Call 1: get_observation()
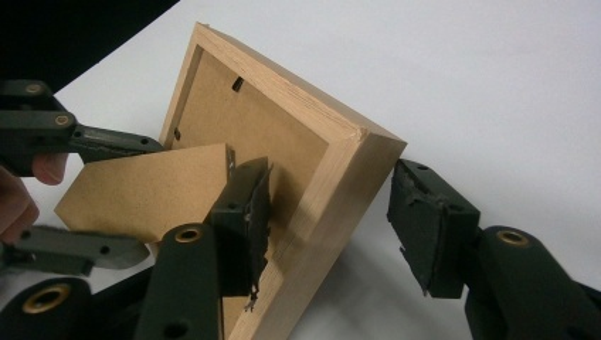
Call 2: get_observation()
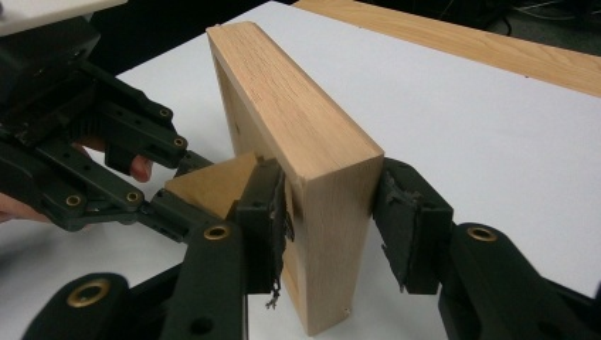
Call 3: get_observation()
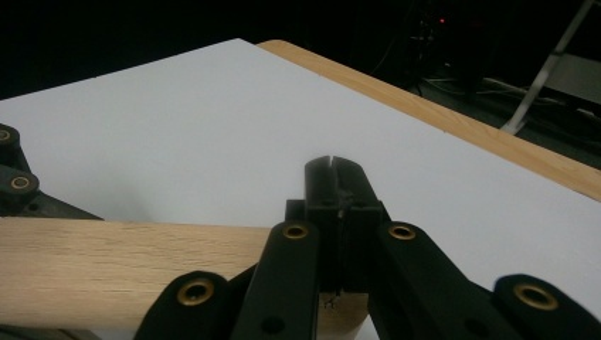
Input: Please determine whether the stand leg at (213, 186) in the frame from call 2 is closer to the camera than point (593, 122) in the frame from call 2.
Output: Yep
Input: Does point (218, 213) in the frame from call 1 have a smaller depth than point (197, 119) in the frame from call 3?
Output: Yep
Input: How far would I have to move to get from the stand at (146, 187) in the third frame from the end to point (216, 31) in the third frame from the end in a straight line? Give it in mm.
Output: 76 mm
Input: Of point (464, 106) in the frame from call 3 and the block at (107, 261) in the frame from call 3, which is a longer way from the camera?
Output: Point (464, 106) in the frame from call 3
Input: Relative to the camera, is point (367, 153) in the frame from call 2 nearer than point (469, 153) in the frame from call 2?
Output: Yep
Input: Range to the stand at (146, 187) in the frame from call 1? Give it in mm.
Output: 127 mm
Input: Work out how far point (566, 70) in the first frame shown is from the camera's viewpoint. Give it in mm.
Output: 171 mm
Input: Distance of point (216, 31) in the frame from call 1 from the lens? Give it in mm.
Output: 140 mm
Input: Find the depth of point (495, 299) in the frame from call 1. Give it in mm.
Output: 61 mm
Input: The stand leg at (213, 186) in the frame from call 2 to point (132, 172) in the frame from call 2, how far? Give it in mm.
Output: 65 mm
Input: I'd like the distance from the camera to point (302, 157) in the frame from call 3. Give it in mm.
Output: 320 mm
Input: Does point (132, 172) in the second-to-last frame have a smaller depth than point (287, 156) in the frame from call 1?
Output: Nope
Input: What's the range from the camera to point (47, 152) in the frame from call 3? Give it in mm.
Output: 309 mm
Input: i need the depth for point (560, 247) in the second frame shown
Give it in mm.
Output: 170 mm
